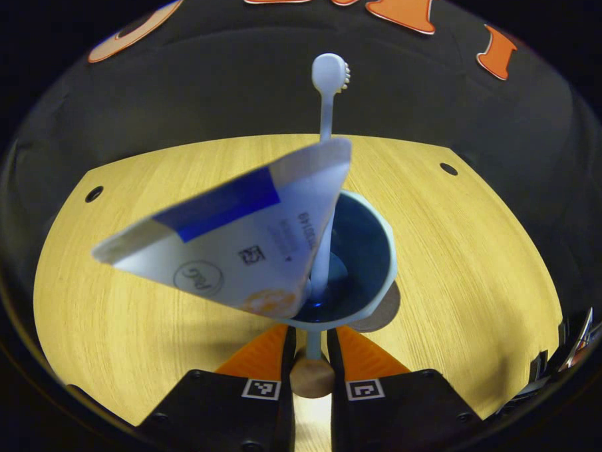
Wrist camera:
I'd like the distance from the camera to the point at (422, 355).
~17.6cm
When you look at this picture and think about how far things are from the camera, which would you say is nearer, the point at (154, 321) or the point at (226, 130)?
the point at (154, 321)
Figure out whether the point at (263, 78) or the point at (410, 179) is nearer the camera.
the point at (263, 78)
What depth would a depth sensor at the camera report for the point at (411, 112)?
~37.5cm
